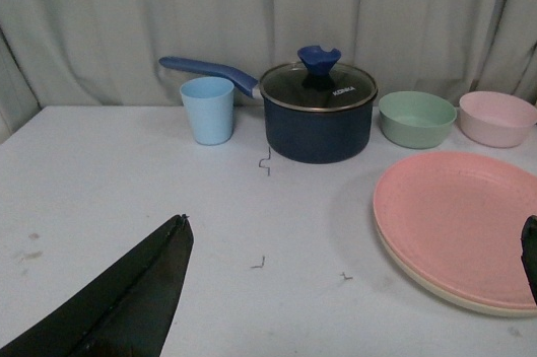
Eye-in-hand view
Query: does the pink plate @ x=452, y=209 fall within 80 cm of gripper tips
Result: Yes
